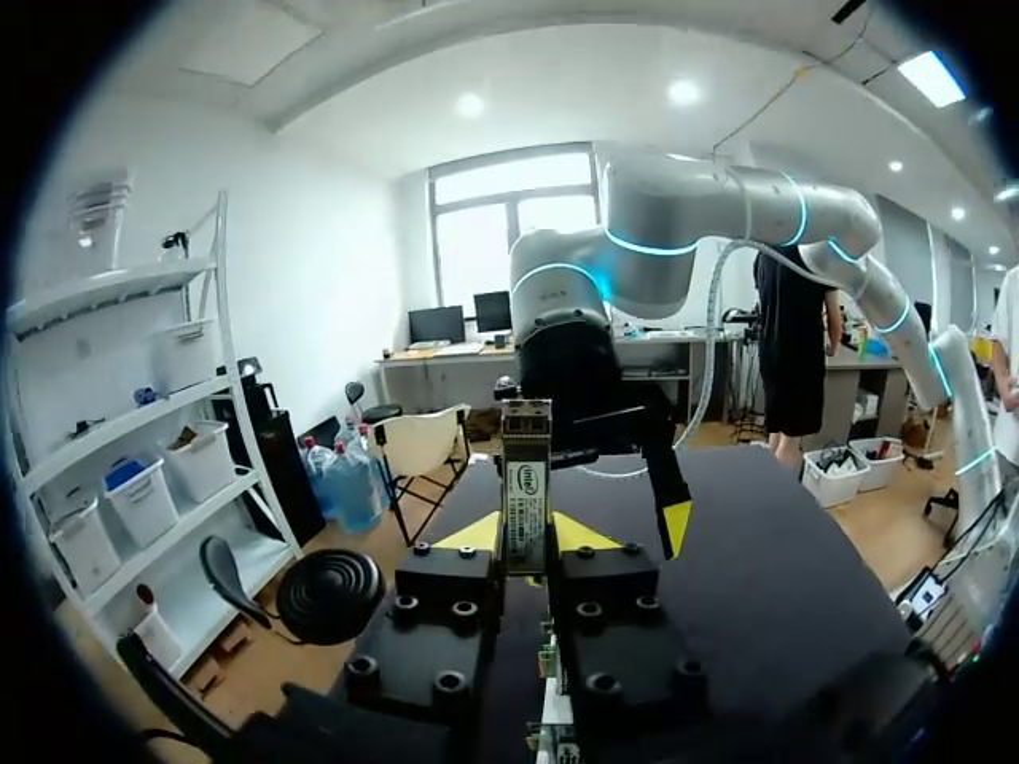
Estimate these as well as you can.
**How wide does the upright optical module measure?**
0.016m

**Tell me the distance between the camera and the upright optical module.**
0.109m

